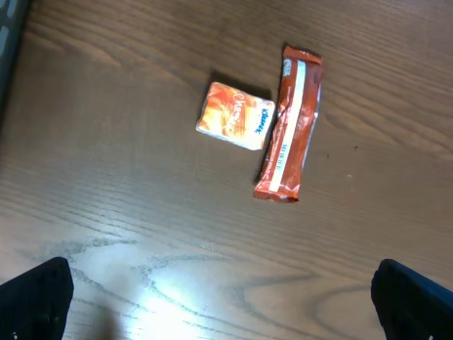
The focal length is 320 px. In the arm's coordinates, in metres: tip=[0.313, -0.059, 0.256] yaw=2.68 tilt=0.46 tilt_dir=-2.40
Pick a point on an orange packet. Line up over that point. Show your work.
Orange packet: pixel (277, 188)
Where the gripper would land: (177, 187)
Offset right in the image ≈ 0.107 m
Offset up in the image ≈ 0.002 m
Image right, in the arm's axes = (cos(yaw), sin(yaw)) = (cos(2.68), sin(2.68)) = (-0.895, 0.445)
Image up, in the arm's axes = (-sin(yaw), cos(yaw)) = (-0.445, -0.895)
Move = offset right * image right + offset up * image up = 0.107 * (-0.895, 0.445) + 0.002 * (-0.445, -0.895) = (-0.097, 0.046) m
Target = tip + move = (0.313, -0.059) + (-0.097, 0.046) = (0.216, -0.013) m
Distance to move = sqrt((-0.097)^2 + 0.046^2) = 0.107 m
Already lined up (within 0.02 m)? 0.107 >= 0.02, so no
